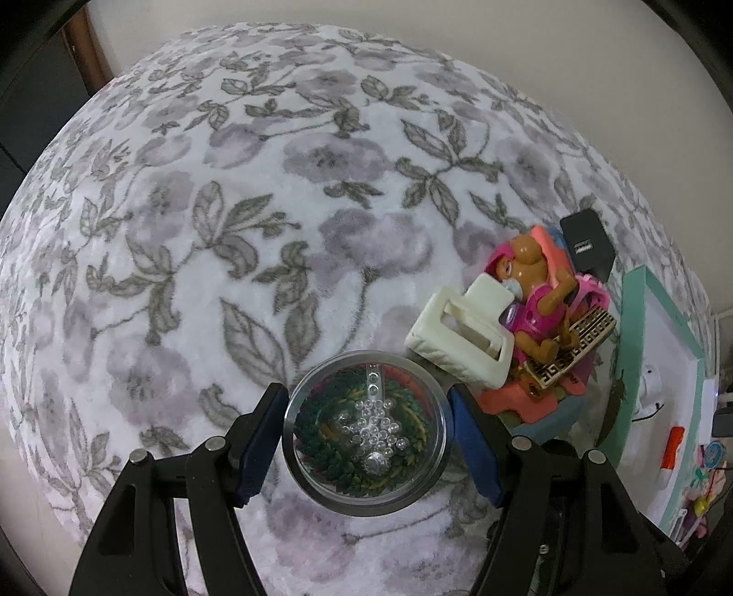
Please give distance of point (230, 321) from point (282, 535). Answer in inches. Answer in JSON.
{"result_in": 5}
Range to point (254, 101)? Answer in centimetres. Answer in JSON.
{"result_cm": 19}
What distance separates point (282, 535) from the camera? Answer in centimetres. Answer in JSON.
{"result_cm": 12}
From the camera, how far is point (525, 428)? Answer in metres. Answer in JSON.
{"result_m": 0.12}
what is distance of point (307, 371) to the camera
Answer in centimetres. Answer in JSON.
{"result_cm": 14}
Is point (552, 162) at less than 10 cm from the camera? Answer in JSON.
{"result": false}
